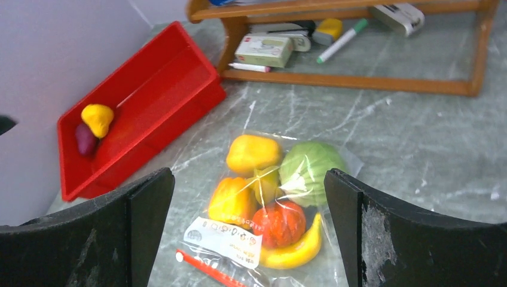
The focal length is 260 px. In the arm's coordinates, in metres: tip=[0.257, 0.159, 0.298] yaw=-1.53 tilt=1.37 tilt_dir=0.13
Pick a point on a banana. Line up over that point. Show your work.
Banana: pixel (296, 251)
Spot straight below the gripper: (331, 239)
Error right in the picture ~ -0.045 m
Error up in the picture ~ -0.019 m
Picture right, in the arm's axes = (cos(yaw), sin(yaw)) = (cos(-1.53), sin(-1.53)) = (0.041, -0.999)
Picture up, in the arm's axes = (-sin(yaw), cos(yaw)) = (0.999, 0.041)
Move = error right * picture right + error up * picture up = -0.045 * (0.041, -0.999) + (-0.019) * (0.999, 0.041) = (-0.021, 0.044) m
New position = tip + move = (0.257, 0.159) + (-0.021, 0.044) = (0.236, 0.203) m
Length of the move = sqrt((-0.021)**2 + 0.044**2) = 0.049 m
Lined up before the move (within 0.02 m)? 0.049 >= 0.02, so no
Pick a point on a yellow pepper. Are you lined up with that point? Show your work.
Yellow pepper: pixel (252, 152)
Spot straight below the gripper: (331, 239)
Error right in the picture ~ -0.100 m
Error up in the picture ~ 0.129 m
Picture right, in the arm's axes = (cos(yaw), sin(yaw)) = (cos(-1.53), sin(-1.53)) = (0.041, -0.999)
Picture up, in the arm's axes = (-sin(yaw), cos(yaw)) = (0.999, 0.041)
Move = error right * picture right + error up * picture up = -0.100 * (0.041, -0.999) + 0.129 * (0.999, 0.041) = (0.125, 0.105) m
New position = tip + move = (0.257, 0.159) + (0.125, 0.105) = (0.382, 0.264) m
Length of the move = sqrt(0.125**2 + 0.105**2) = 0.163 m
Lined up (within 0.02 m)? 0.163 >= 0.02, so no
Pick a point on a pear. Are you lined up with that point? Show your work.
Pear: pixel (266, 182)
Spot straight below the gripper: (331, 239)
Error right in the picture ~ -0.077 m
Error up in the picture ~ 0.076 m
Picture right, in the arm's axes = (cos(yaw), sin(yaw)) = (cos(-1.53), sin(-1.53)) = (0.041, -0.999)
Picture up, in the arm's axes = (-sin(yaw), cos(yaw)) = (0.999, 0.041)
Move = error right * picture right + error up * picture up = -0.077 * (0.041, -0.999) + 0.076 * (0.999, 0.041) = (0.073, 0.080) m
New position = tip + move = (0.257, 0.159) + (0.073, 0.080) = (0.330, 0.239) m
Length of the move = sqrt(0.073**2 + 0.080**2) = 0.108 m
Lined up (within 0.02 m)? 0.108 >= 0.02, so no
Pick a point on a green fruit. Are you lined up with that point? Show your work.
Green fruit: pixel (311, 170)
Spot straight below the gripper: (331, 239)
Error right in the picture ~ -0.003 m
Error up in the picture ~ 0.076 m
Picture right, in the arm's axes = (cos(yaw), sin(yaw)) = (cos(-1.53), sin(-1.53)) = (0.041, -0.999)
Picture up, in the arm's axes = (-sin(yaw), cos(yaw)) = (0.999, 0.041)
Move = error right * picture right + error up * picture up = -0.003 * (0.041, -0.999) + 0.076 * (0.999, 0.041) = (0.076, 0.006) m
New position = tip + move = (0.257, 0.159) + (0.076, 0.006) = (0.333, 0.165) m
Length of the move = sqrt(0.076**2 + 0.006**2) = 0.076 m
Lined up (within 0.02 m)? 0.076 >= 0.02, so no
